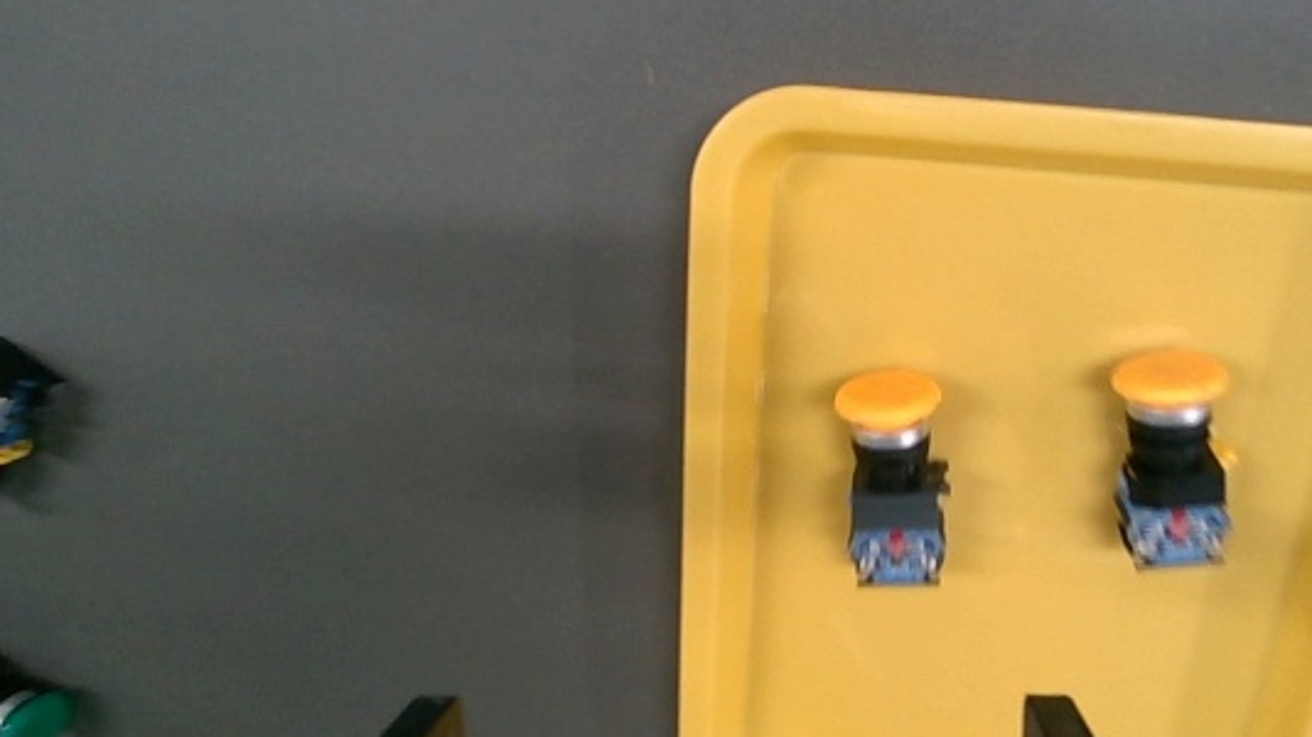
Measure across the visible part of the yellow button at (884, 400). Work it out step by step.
Physical size ≈ 3.7 cm
Endpoints: (836, 400), (939, 400)
Apparent size = 939 - 836 = 103 px
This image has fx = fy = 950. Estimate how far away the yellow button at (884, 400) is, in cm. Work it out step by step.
Distance = focal length * physical size / apparent size = 950 * 3.7 / 103 = 34.1 cm
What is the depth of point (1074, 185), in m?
0.34
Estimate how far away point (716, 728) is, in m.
0.41
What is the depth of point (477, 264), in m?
0.38
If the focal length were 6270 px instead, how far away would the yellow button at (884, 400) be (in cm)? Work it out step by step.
Distance = focal length * physical size / apparent size = 6270 * 3.7 / 103 = 225.2 cm
